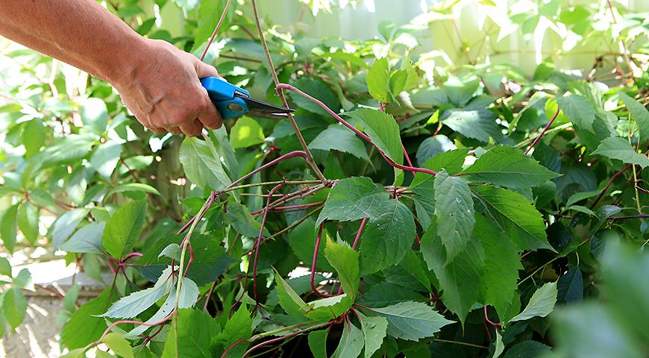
Estimate how far the metal blade of shears seen at (264,108) lies from the pruning shears seen at (239,101) in the physical scene. I need it in centimetres. Just the number. -> 3.1
How long is the metal blade of shears seen at (264,108) please? I need it in centimetres. Just the number. -> 6.7
